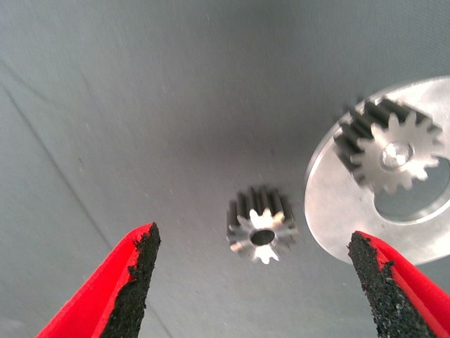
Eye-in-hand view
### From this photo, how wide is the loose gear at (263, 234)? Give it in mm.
Around 39 millimeters, I'd say.

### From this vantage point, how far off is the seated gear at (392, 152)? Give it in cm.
Looks like 12.1 centimeters.

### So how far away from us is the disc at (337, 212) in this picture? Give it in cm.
17.2 centimeters from the camera.

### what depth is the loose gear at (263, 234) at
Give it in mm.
About 167 millimeters from the camera.

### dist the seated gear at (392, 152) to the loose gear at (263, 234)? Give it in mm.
Best guess: 84 millimeters.

